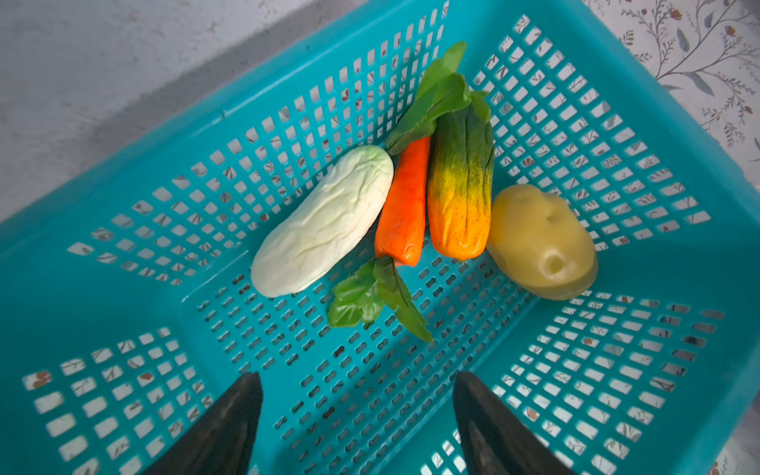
Question: If the yellow potato were slid straight toward the carrot, would it move left or right across the image?
Answer: left

Question: Suppose a detector swapped the horizontal pixel positions of the yellow potato and the carrot, with x growing rightward. Would the x-value it gives the yellow potato be too large or too small?
Answer: too small

